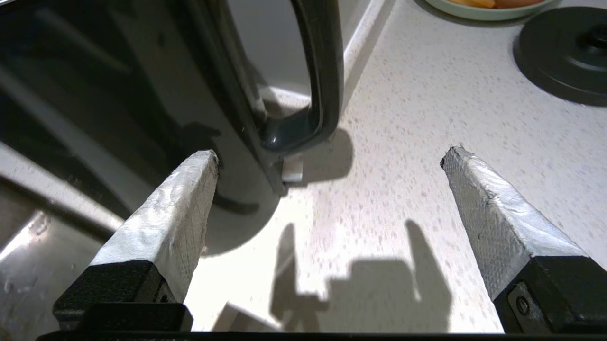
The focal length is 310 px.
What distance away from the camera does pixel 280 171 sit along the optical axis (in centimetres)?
26.7

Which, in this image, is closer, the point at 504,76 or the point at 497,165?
the point at 497,165

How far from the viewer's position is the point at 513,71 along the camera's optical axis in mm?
333

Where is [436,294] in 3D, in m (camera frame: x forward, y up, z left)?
(0.235, -0.092, -0.103)

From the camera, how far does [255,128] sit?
205 millimetres

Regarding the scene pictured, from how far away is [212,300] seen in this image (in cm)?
24.9

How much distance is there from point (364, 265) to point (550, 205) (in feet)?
0.55

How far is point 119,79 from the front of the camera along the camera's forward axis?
0.12 meters

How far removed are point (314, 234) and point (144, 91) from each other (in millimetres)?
180

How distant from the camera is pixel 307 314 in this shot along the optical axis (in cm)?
23.8

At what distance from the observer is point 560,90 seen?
30.5cm

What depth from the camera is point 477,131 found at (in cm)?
30.1

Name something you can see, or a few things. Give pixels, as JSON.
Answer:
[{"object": "steel sink", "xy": [28, 265]}]

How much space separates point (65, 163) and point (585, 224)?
365 millimetres

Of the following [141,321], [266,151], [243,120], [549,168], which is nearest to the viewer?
[141,321]

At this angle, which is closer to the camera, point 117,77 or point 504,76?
point 117,77

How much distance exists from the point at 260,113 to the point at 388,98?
18.0cm

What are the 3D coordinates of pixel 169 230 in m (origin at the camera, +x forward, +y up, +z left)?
(0.082, -0.015, 0.036)
